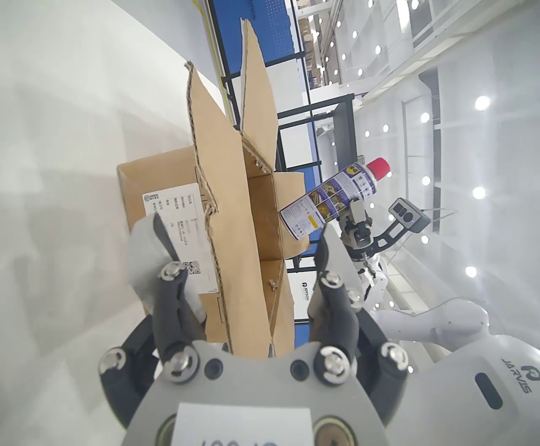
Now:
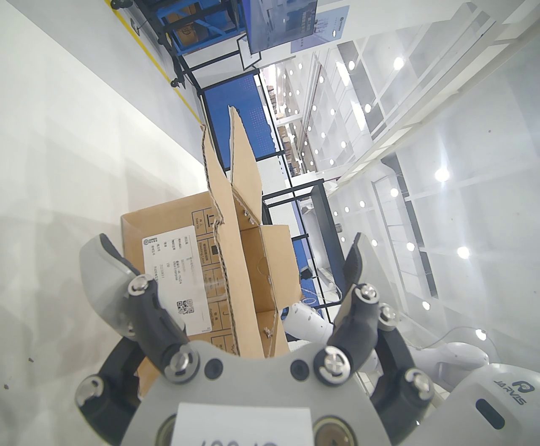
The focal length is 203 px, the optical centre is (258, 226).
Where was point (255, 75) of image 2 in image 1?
out of view
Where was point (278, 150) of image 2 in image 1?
[297, 51]
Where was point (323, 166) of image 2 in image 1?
[349, 77]
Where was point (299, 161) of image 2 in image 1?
[321, 69]
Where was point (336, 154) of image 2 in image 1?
[367, 62]
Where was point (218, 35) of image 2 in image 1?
out of view
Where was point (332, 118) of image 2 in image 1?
[368, 12]
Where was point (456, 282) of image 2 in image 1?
[462, 222]
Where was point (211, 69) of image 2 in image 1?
out of view
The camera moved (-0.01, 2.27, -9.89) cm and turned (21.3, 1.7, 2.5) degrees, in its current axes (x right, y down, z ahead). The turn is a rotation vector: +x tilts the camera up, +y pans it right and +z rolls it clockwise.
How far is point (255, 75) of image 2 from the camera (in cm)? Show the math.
Same point in image 1: out of view, so can't triangulate
Estimated depth ≈ 336.9 cm
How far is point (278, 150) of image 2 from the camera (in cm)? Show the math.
Same point in image 1: (297, 51)
Lens distortion: too large to triangulate
Estimated depth ≈ 324.9 cm
